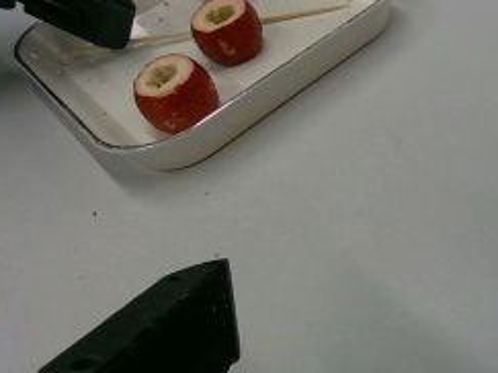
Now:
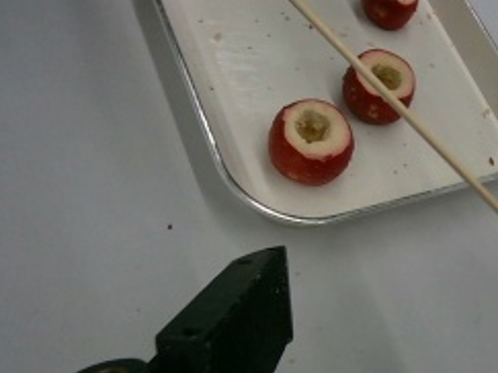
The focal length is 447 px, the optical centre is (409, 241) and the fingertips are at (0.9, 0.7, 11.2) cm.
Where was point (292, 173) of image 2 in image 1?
[166, 122]
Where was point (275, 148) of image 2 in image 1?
[142, 109]
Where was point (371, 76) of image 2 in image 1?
[206, 22]
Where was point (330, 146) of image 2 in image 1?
[178, 78]
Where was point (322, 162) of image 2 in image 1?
[175, 94]
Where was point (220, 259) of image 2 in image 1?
[142, 227]
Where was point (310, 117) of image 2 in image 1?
[158, 71]
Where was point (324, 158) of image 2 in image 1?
[175, 89]
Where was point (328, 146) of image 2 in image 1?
[176, 79]
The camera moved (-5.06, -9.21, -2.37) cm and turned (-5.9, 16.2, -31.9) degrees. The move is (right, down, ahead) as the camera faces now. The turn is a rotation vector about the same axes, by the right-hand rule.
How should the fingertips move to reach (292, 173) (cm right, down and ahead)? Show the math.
Same point in image 1: (166, 122)
Lens distortion: small
Corrected for the turn = (166, 122) rotated by (5.9, -16.2, 31.9) degrees = (107, -138)
Disparity in y = -138 - 173 = -311 px
Pixels from centre = -138 - 241 = -379 px
Depth = (focal length * move down - pixels from centre * move ahead) / disparity = (447 * (-9.21) - (-379) * (-2.37)) / (-311) = (-4116.87 - 898.23) / (-311) = -5015.1 / (-311) = 16.1 cm
Right of the camera = (x - centre x) * depth / focal length = (292 - 409) * 16.1 / 447 = -4.2 cm
Down from the camera = (y - centre y) * depth / focal length = (173 - 241) * 16.1 / 447 = -2.4 cm
Offset = (right, down, depth) - fingertips = (-4.2, -2.4, 16.1) - (0.9, 0.7, 11.2) = (-5.1, -3.1, 4.9) cm
Between the fingers? no
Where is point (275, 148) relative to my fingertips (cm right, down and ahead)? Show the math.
Same point in image 1: (142, 109)
Lens distortion: small
Corrected for the turn = (142, 109) rotated by (5.9, -16.2, 31.9) degrees = (84, -176)
Disparity in y = -176 - 148 = -324 px
Pixels from centre = -176 - 241 = -417 px
Depth = (focal length * move down - pixels from centre * move ahead) / disparity = (447 * (-9.21) - (-417) * (-2.37)) / (-324) = (-4116.87 - 988.29) / (-324) = -5105.16 / (-324) = 15.8 cm
Right of the camera = (x - centre x) * depth / focal length = (275 - 409) * 15.8 / 447 = -4.7 cm
Down from the camera = (y - centre y) * depth / focal length = (148 - 241) * 15.8 / 447 = -3.3 cm
Offset = (right, down, depth) - fingertips = (-4.7, -3.3, 15.8) - (0.9, 0.7, 11.2) = (-5.6, -4.0, 4.6) cm
Between the fingers? no
